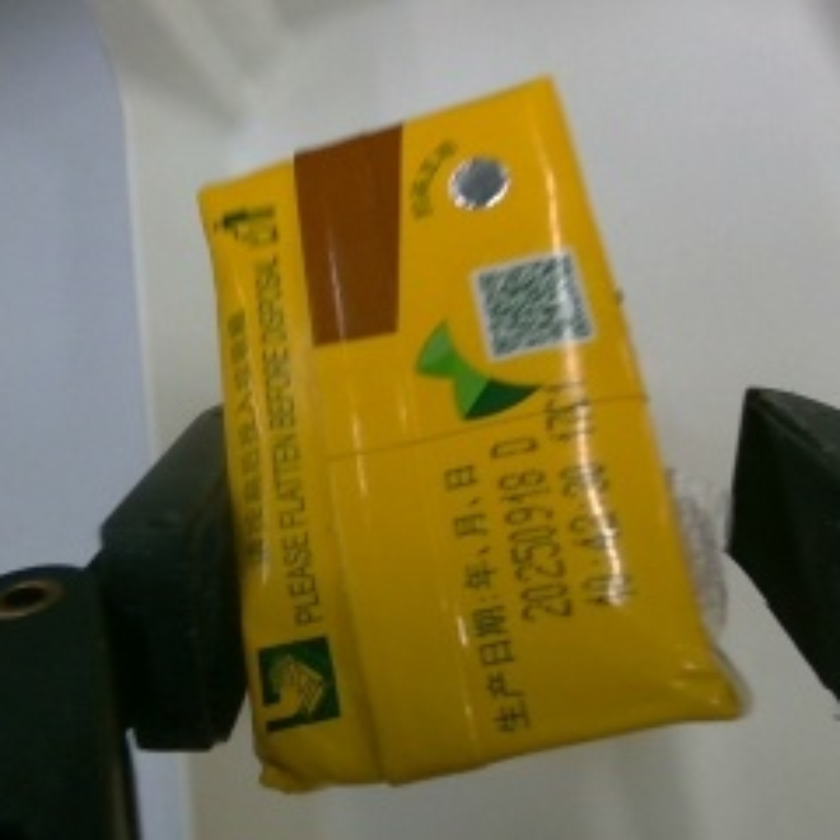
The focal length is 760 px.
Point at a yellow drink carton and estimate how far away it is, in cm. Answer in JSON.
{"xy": [456, 435], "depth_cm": 6.8}
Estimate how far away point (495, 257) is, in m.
0.07
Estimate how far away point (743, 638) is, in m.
0.15
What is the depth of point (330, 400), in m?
0.07
